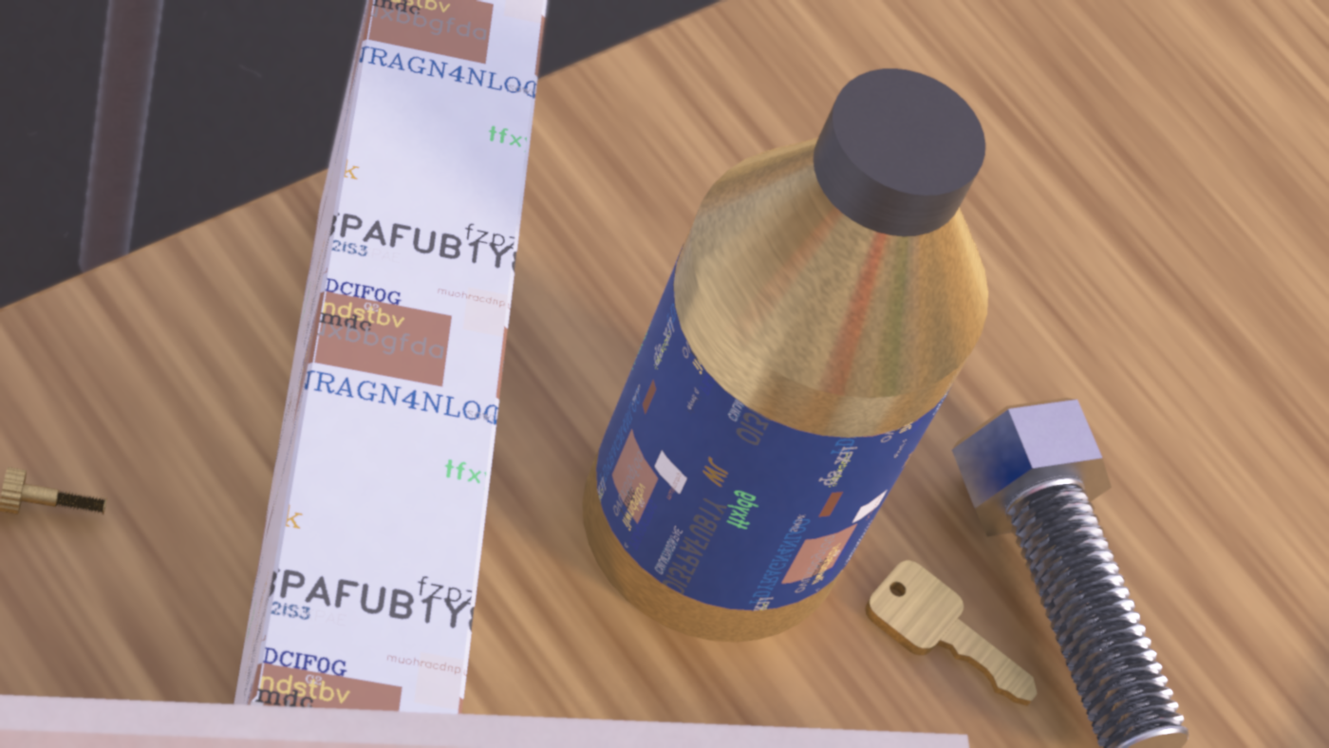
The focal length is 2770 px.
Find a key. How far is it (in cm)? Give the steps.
Position in the image: (941, 626)
Endpoints: (882, 582), (1031, 700)
Size in the image = sqrt((1031 - 882)^2 + (700 - 582)^2) = 190 px
Actual size ≈ 4.3 cm
Distance from the camera = focal length * actual size / size in the image = 2770 * 4.3 / 190 = 62.7 cm
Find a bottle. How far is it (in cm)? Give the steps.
Position in the image: (793, 364)
Endpoints: (669, 277), (928, 426)
Size in the image = sqrt((928 - 669)^2 + (426 - 277)^2) = 299 px
Actual size ≈ 6.0 cm
Distance from the camera = focal length * actual size / size in the image = 2770 * 6.0 / 299 = 55.6 cm
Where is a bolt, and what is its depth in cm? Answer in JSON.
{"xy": [42, 495], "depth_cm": 59.0}
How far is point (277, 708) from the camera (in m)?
0.339
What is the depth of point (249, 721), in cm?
33.7
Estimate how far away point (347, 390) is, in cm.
52.4
